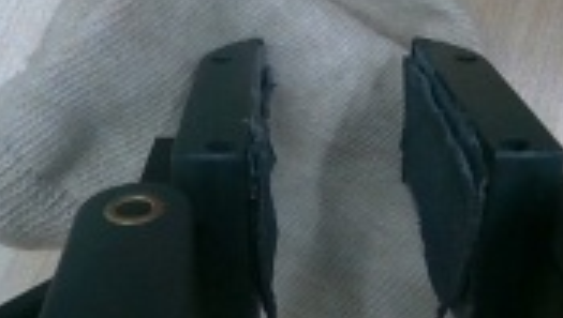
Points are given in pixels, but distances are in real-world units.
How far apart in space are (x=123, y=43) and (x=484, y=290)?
54mm

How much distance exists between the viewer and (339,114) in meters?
0.096

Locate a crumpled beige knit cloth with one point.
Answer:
(332, 30)

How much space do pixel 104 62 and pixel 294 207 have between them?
3.2cm

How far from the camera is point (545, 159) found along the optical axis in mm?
70

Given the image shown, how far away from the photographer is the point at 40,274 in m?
0.125

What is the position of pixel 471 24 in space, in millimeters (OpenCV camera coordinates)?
(36, -26, 131)

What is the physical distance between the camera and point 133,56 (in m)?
0.091

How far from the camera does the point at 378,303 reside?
3.70 inches

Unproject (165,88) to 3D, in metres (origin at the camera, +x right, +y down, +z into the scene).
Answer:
(-0.015, -0.009, 0.092)

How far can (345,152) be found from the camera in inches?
3.78

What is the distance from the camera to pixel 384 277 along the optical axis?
0.306 feet

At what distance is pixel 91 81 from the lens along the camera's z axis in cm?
9.0

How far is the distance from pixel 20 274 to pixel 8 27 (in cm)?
4.7
